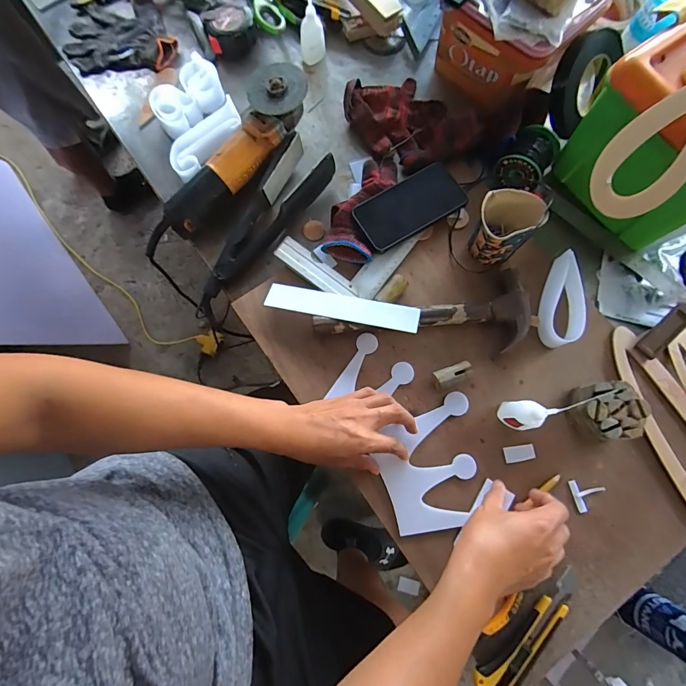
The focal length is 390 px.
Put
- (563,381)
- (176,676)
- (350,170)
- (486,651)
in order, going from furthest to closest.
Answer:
(350,170)
(563,381)
(486,651)
(176,676)

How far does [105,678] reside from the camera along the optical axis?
25.1 centimetres

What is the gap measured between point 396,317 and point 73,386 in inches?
14.09

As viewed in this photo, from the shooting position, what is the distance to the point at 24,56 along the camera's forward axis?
812mm

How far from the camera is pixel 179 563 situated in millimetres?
350

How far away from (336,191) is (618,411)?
0.50 m

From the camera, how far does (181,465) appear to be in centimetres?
46.4

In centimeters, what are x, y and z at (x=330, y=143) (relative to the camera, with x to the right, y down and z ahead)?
(-2.1, -33.5, 64.7)

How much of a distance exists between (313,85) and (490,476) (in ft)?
2.21

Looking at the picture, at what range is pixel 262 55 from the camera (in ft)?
2.22

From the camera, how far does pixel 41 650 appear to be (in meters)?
0.24

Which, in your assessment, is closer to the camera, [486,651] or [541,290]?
[486,651]

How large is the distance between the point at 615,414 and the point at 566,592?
217 millimetres

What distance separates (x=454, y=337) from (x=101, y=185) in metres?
1.31

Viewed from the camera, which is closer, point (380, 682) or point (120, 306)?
point (380, 682)

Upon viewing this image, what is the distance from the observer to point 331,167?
57.6 cm

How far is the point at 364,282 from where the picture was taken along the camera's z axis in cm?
54.8

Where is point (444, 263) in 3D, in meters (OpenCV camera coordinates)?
(0.150, -0.117, 0.567)

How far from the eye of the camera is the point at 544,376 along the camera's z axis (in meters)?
0.53

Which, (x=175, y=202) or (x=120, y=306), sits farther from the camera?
(x=120, y=306)

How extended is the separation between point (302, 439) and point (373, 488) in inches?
5.17

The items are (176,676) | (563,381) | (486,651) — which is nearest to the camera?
(176,676)

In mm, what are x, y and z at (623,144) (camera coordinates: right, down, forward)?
(309, -219, 424)
